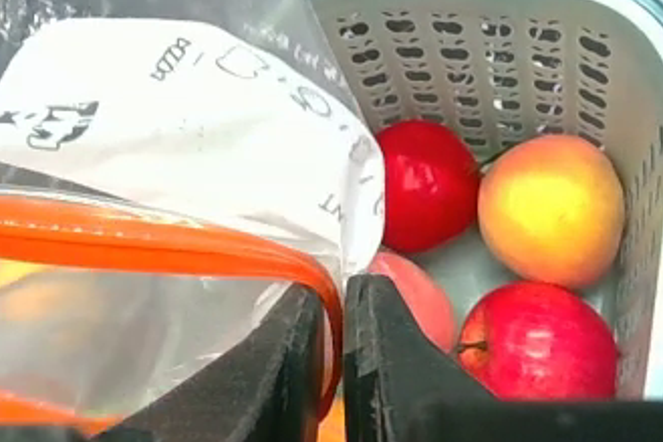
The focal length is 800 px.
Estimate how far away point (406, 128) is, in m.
0.435
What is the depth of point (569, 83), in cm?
37.8
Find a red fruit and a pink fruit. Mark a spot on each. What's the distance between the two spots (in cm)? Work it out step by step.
Red fruit: at (432, 172), depth: about 41.8 cm
Pink fruit: at (432, 303), depth: about 42.7 cm
Gap across the image: about 7.0 cm
Depth gap = 42.7 - 41.8 = 0.9 cm
Distance = sqrt(gap across the image^2 + depth gap^2) = sqrt(7.0^2 + 0.9^2) = 7.1 cm
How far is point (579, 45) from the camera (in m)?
0.345
